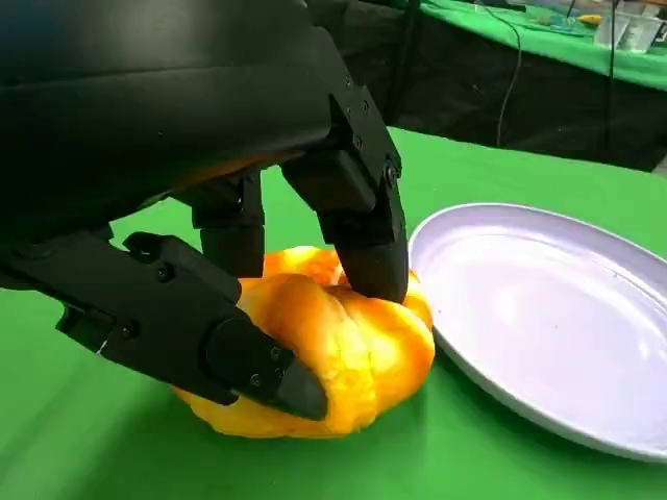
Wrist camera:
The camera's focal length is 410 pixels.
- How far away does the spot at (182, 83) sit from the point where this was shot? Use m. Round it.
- 0.06 m
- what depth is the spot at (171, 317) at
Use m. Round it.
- 0.08 m
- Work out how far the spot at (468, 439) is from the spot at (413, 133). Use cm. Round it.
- 39 cm
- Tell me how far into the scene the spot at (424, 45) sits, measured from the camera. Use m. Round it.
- 0.83 m
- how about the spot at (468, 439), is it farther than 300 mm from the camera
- no
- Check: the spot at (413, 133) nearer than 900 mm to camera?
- yes
